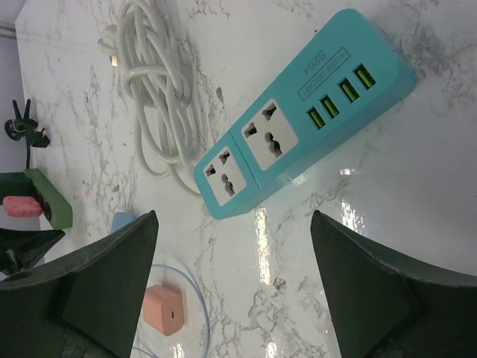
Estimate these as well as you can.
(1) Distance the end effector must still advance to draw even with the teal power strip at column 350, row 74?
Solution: 5.2 centimetres
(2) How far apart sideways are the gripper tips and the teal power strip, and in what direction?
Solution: right 5.9 centimetres
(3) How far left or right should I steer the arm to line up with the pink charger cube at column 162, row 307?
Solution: left 7.6 centimetres
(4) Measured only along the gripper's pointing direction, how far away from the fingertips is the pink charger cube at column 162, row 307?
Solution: 1.5 centimetres
